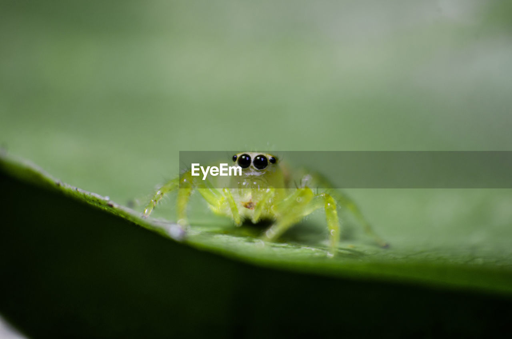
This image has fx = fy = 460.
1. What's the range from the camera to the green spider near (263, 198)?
19 mm
